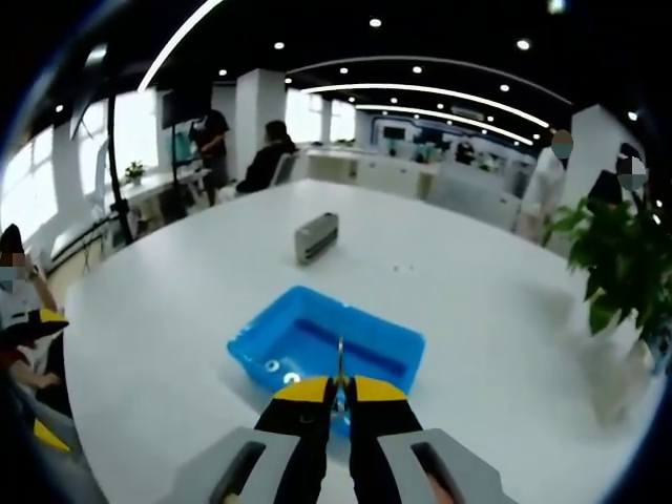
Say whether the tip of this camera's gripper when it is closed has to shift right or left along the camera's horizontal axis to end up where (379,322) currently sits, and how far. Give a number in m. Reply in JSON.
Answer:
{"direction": "right", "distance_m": 0.040}

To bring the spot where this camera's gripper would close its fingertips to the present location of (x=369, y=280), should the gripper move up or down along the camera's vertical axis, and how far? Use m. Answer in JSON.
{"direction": "up", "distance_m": 0.039}

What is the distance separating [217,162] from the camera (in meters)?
1.98

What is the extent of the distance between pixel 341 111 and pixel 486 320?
637.5 centimetres

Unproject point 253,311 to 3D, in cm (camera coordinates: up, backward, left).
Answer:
(-6.3, -30.3, 12.4)

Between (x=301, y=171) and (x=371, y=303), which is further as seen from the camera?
(x=301, y=171)

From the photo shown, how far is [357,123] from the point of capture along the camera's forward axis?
5147 mm

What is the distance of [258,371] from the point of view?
178 millimetres

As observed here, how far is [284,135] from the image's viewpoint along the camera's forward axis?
61.57 inches

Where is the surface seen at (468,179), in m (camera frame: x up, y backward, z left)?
(0.563, -1.155, -0.821)

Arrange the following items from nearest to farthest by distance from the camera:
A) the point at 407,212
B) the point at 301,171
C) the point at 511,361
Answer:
the point at 511,361
the point at 407,212
the point at 301,171

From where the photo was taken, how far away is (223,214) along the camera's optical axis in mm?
632

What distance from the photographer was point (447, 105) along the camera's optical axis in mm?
3817

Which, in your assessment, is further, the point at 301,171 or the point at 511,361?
the point at 301,171

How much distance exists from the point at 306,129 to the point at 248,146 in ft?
7.05

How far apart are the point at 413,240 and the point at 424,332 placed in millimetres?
297

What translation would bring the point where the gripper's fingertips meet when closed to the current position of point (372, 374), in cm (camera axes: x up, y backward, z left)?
(-5.9, -10.5, -3.4)

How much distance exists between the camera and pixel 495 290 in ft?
1.23

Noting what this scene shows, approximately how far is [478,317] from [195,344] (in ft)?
1.40

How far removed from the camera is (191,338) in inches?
9.62

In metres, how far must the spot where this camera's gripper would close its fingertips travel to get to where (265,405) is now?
0.13

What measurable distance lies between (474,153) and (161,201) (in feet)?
19.14

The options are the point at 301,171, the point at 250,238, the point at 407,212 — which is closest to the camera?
the point at 250,238

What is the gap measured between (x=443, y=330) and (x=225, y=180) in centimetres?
266.4

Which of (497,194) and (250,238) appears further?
(497,194)

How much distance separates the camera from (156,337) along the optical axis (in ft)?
0.76

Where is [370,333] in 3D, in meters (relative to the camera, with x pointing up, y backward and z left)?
(-0.074, -0.244, -0.035)
